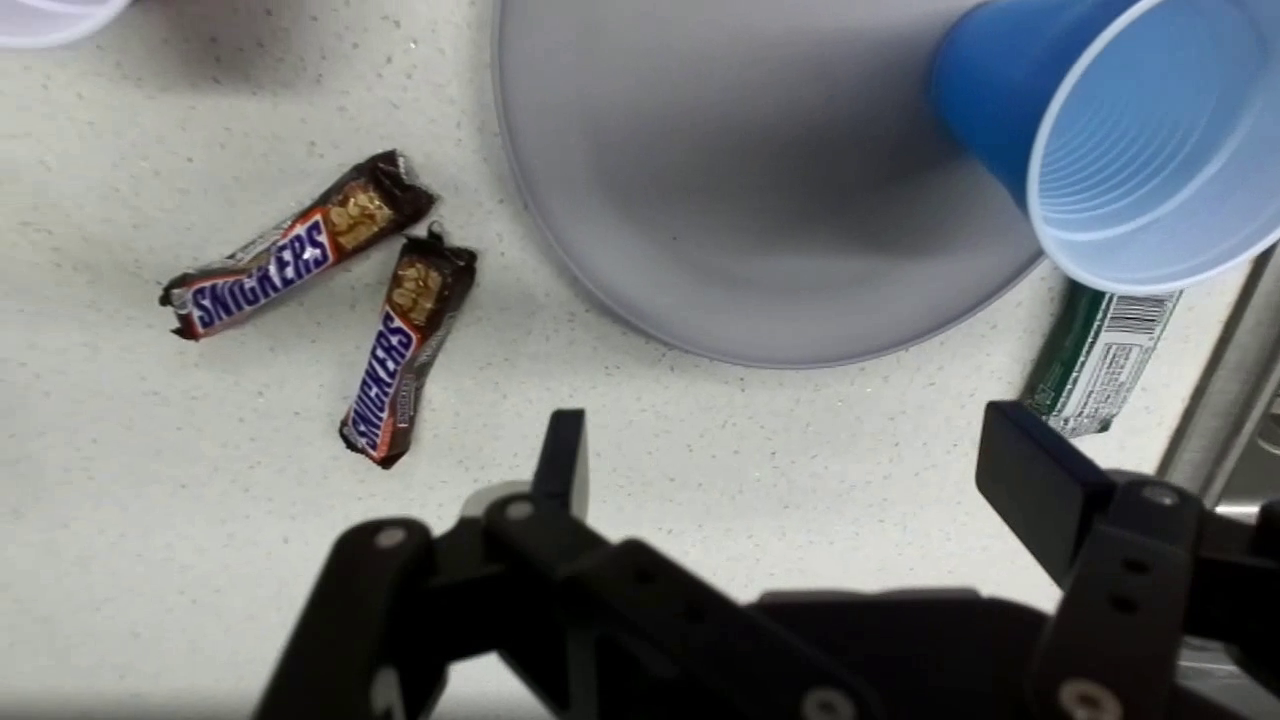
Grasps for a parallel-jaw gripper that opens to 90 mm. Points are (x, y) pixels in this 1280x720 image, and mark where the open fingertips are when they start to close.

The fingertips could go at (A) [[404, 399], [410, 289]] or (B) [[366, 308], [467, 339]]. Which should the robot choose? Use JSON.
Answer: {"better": "B", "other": "too_narrow"}

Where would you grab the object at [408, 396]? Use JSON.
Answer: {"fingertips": [[358, 327], [458, 364]]}

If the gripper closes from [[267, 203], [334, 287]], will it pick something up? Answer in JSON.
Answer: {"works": true}

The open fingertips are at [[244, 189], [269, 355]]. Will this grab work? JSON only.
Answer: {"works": true}

